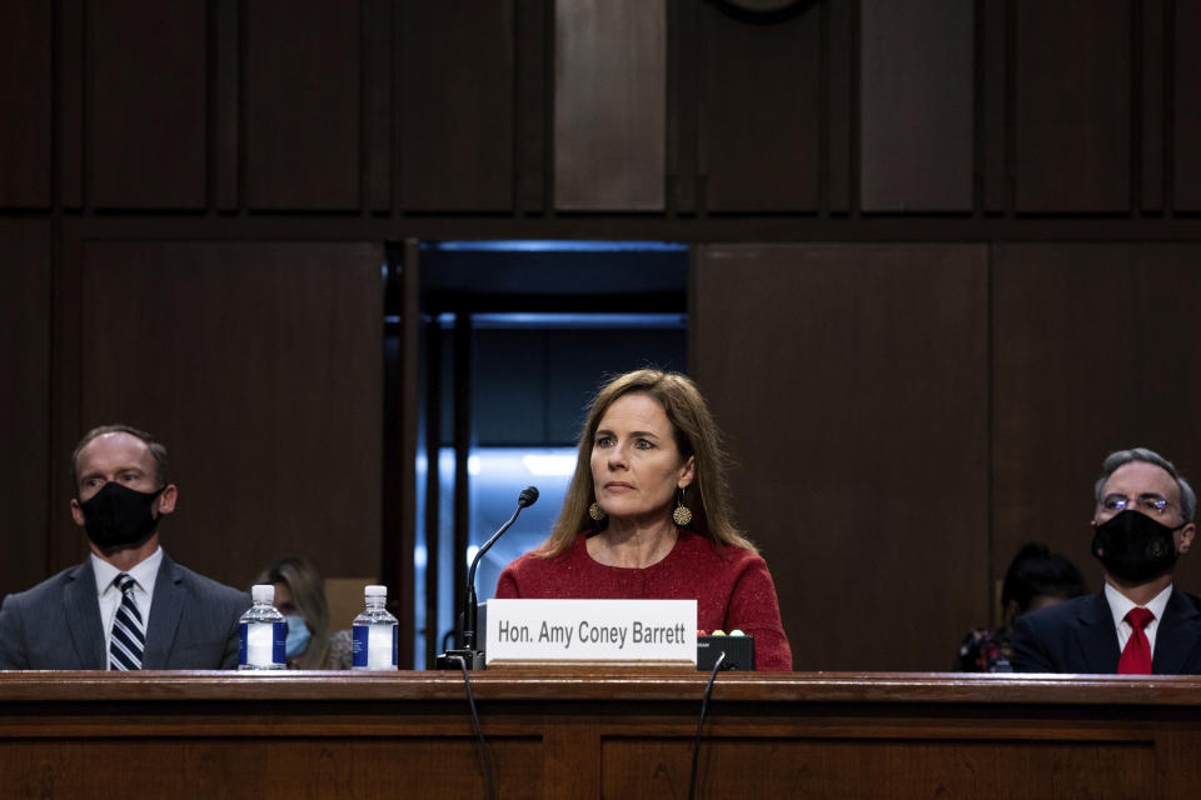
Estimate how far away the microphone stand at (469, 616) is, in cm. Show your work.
Opposite edges: (527, 486), (463, 670)
True span ≈ 34.5 cm
Span in pixels = √((527 − 463)² + (670 − 486)²) = 195 px
Focal length ≈ 2800 px
Distance from the camera = focal length × true span ÷ span in pixels = 2800 × 34.5 ÷ 195 = 495.4 cm
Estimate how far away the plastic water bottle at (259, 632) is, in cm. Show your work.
Opposite edges: (264, 584), (262, 670)
True span ≈ 17.9 cm
Span in pixels = √((264 − 262)² + (670 − 584)²) = 86 px
Distance from the camera = focal length × true span ÷ span in pixels = 2800 × 17.9 ÷ 86 = 582.8 cm
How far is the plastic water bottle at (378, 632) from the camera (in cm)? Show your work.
Opposite edges: (376, 585), (374, 670)
True span ≈ 16.5 cm
Span in pixels = √((376 − 374)² + (670 − 585)²) = 85 px
Distance from the camera = focal length × true span ÷ span in pixels = 2800 × 16.5 ÷ 85 = 543.5 cm
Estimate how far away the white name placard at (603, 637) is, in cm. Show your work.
Opposite edges: (485, 631), (697, 632)
True span ≈ 32.9 cm
Span in pixels = √((697 − 485)² + (632 − 631)²) = 212 px
Distance from the camera = focal length × true span ÷ span in pixels = 2800 × 32.9 ÷ 212 = 434.5 cm
